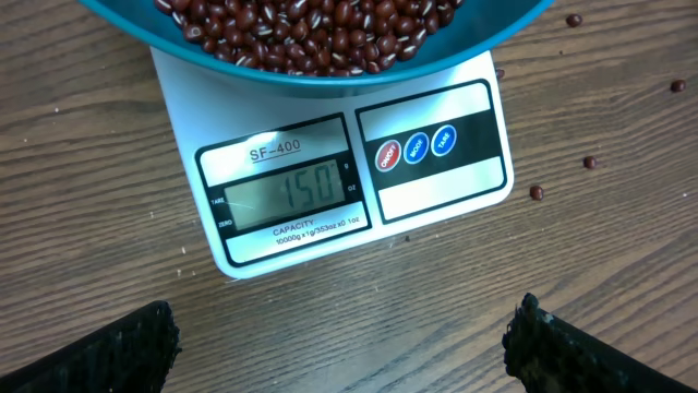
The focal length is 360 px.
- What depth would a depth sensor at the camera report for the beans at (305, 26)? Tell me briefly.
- In this image, the depth of the beans at (305, 26) is roughly 126 mm.
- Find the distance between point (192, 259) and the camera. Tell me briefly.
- Point (192, 259) has a depth from the camera of 172 mm.
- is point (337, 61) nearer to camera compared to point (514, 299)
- yes
